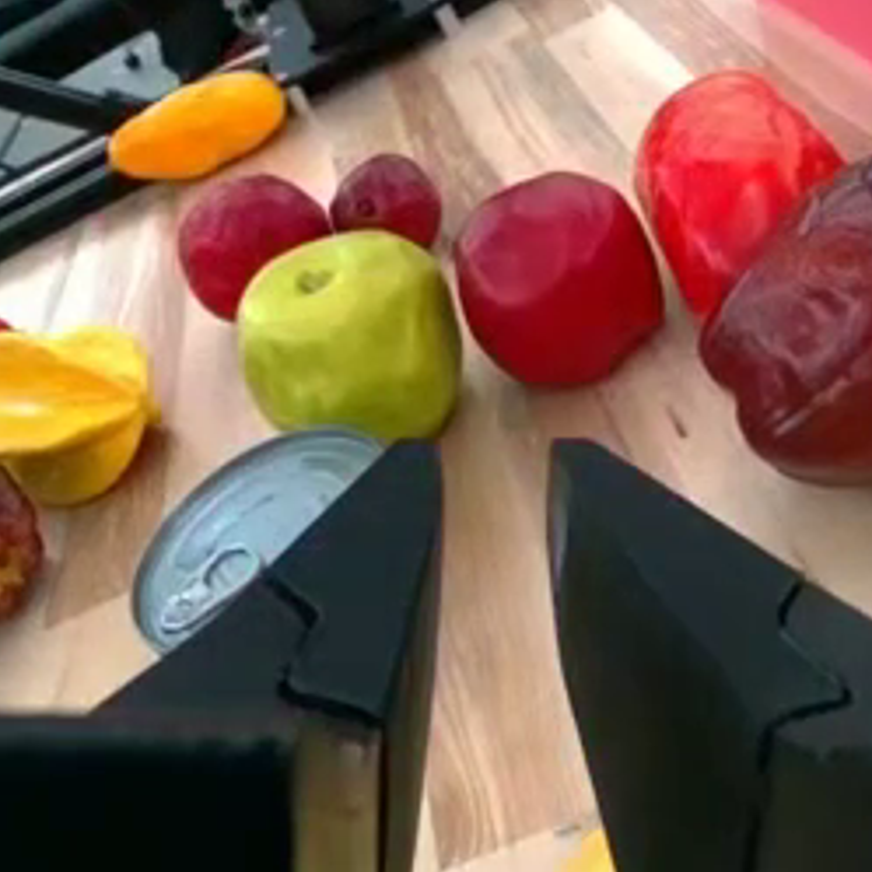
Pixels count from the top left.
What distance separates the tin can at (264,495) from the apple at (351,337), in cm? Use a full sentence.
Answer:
distance from the tin can at (264,495) to the apple at (351,337) is roughly 5.5 cm
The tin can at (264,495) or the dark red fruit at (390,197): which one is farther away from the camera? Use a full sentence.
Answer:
For the tin can at (264,495) versus the dark red fruit at (390,197), the deeper object is the dark red fruit.
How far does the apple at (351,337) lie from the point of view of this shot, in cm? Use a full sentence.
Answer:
The apple at (351,337) has a depth from the camera of 35.6 cm.
